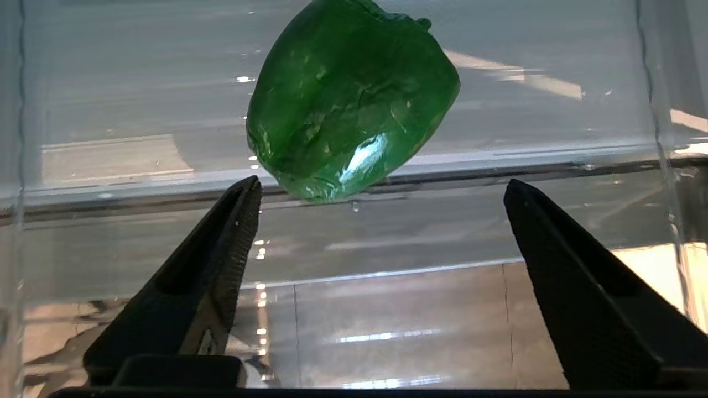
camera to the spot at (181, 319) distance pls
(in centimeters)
Depth: 7.0 cm.
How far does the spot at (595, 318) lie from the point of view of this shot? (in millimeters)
Close to 83 mm.
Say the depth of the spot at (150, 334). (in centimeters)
6.7 cm from the camera.
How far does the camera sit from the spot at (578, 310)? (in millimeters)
Approximately 88 mm.
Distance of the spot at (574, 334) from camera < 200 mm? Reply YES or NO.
YES
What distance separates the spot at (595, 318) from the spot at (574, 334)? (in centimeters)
Around 0.9 cm, point to point.
